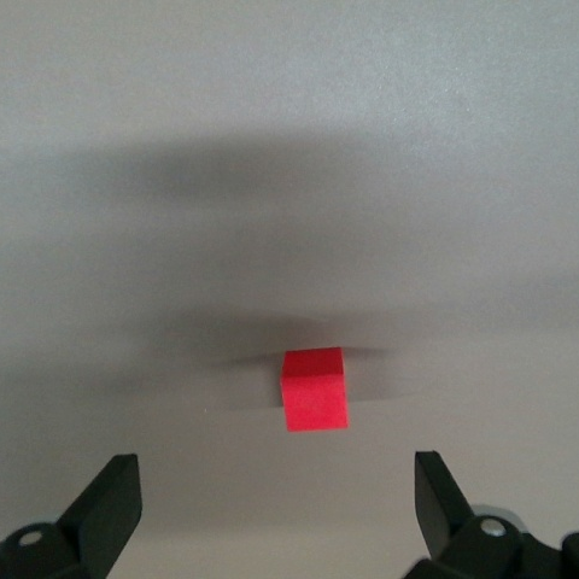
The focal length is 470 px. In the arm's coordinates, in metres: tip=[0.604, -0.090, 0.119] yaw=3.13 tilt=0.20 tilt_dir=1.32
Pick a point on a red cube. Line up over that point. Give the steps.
Red cube: at (313, 385)
Spot straight below the gripper: (298, 327)
Error right in the picture ~ 0.009 m
Error up in the picture ~ -0.020 m
Picture right, in the arm's axes = (cos(yaw), sin(yaw)) = (cos(3.13), sin(3.13)) = (-1.000, 0.012)
Picture up, in the arm's axes = (-sin(yaw), cos(yaw)) = (-0.012, -1.000)
Move = error right * picture right + error up * picture up = 0.009 * (-1.000, 0.012) + (-0.020) * (-0.012, -1.000) = (-0.009, 0.020) m
Goal = tip + move = (0.604, -0.090) + (-0.009, 0.020) = (0.595, -0.070) m
Length of the move = sqrt((-0.009)**2 + 0.020**2) = 0.022 m
Already lined up (within 0.02 m)? 0.022 >= 0.02, so no
